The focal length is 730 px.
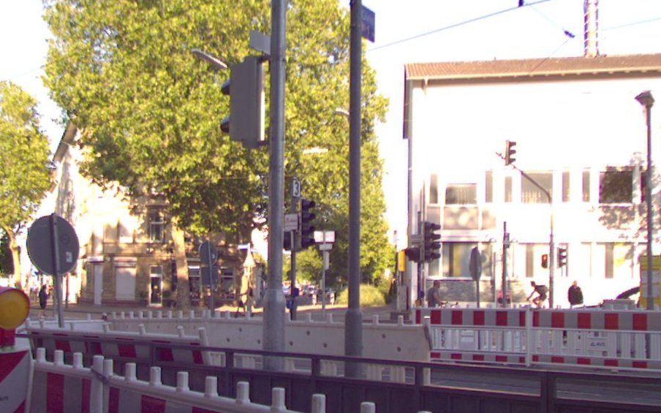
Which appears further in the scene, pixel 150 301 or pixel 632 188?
pixel 150 301

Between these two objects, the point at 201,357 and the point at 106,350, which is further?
the point at 106,350

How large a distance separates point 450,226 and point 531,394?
28.4 meters

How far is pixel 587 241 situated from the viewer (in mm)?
38245

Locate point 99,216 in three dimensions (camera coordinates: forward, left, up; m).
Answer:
(52.75, 17.12, -0.66)

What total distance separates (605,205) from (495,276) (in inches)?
249

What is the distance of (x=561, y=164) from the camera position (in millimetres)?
38708

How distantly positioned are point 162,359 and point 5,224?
58.9 metres

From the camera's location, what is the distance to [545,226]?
38.5m

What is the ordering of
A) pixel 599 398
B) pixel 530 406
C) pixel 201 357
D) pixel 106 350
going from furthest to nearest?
1. pixel 599 398
2. pixel 530 406
3. pixel 106 350
4. pixel 201 357

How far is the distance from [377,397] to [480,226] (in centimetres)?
2965

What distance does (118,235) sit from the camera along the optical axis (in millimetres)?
52470

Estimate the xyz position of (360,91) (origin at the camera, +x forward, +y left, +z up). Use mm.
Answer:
(4747, -179, 706)

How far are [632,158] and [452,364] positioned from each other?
37.4 meters

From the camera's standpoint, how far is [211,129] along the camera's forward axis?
3296 centimetres

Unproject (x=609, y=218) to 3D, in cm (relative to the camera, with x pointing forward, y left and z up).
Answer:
(3840, -1384, -65)

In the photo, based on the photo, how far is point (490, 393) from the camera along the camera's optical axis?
34.9 ft

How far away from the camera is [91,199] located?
53262 mm

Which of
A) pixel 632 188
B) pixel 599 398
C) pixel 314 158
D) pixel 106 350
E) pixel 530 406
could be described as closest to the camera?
pixel 106 350

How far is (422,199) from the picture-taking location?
1539 inches

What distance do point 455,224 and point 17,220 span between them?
143 ft

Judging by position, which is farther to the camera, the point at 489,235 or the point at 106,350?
the point at 489,235

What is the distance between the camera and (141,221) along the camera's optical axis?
172 feet
